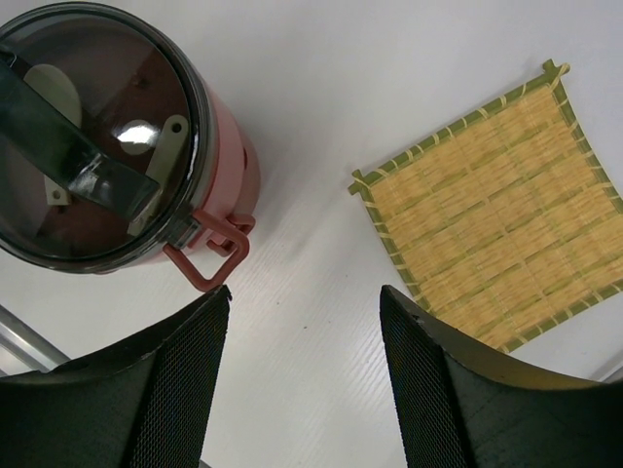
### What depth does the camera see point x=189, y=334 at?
Close to 97 millimetres.

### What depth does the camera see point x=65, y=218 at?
Close to 216 millimetres.

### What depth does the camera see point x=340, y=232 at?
Close to 372 millimetres.

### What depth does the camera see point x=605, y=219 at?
Close to 353 millimetres.

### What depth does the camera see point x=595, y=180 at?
Close to 353 millimetres.

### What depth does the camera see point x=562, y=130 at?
Close to 351 millimetres.

